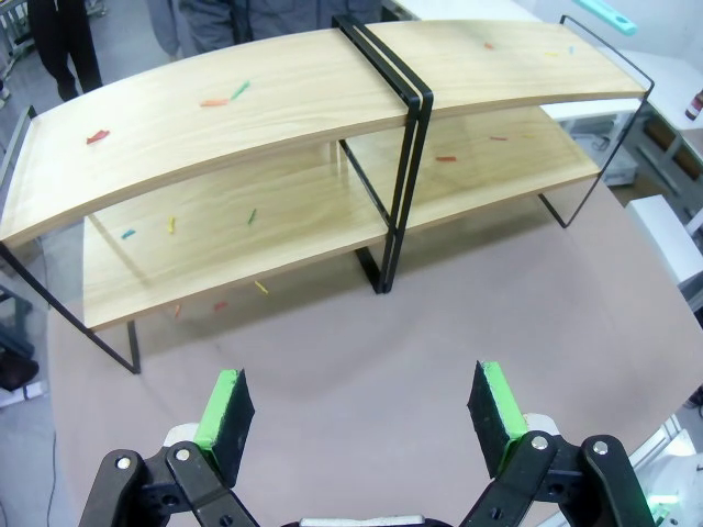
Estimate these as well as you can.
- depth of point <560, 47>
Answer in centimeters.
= 45.5
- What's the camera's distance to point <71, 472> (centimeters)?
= 44.3
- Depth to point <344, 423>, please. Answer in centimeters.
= 52.1
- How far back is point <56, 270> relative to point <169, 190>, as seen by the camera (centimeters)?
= 99.6
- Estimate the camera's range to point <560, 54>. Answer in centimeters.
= 44.0
